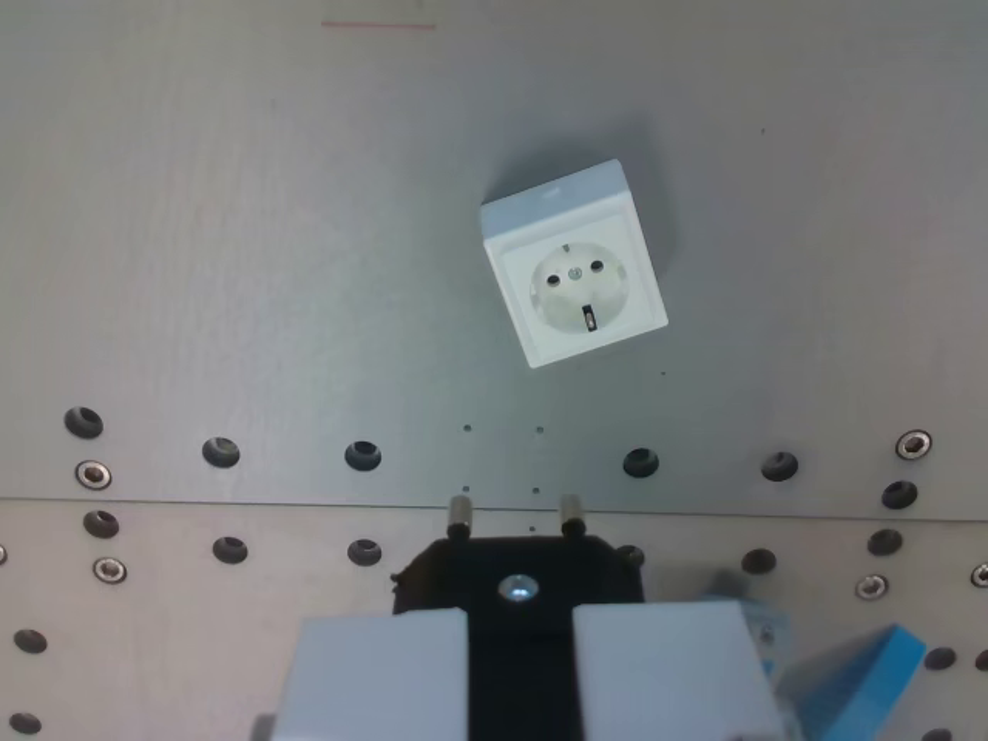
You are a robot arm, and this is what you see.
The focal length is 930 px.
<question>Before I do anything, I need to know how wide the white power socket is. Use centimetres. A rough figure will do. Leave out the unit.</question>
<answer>6</answer>
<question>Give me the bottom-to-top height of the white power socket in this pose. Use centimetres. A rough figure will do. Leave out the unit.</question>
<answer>5</answer>
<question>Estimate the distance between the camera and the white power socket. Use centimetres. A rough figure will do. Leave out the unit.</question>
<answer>38</answer>
